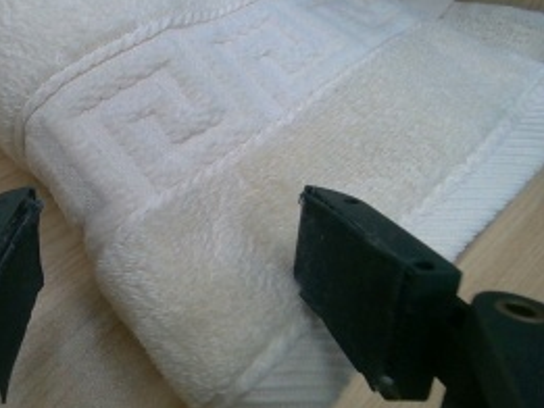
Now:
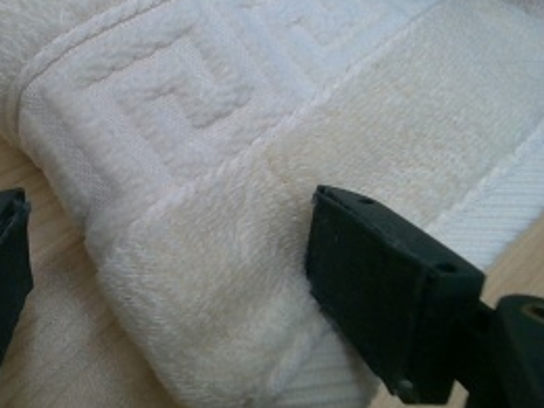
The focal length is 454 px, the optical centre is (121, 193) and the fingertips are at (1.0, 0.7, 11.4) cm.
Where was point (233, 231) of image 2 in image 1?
[208, 231]
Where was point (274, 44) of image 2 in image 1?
[243, 74]
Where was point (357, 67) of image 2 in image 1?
[319, 92]
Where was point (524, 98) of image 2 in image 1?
[473, 115]
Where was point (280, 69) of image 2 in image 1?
[249, 95]
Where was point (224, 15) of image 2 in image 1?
[198, 51]
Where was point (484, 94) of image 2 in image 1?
[436, 112]
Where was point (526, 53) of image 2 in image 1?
[477, 76]
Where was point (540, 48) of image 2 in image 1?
[491, 73]
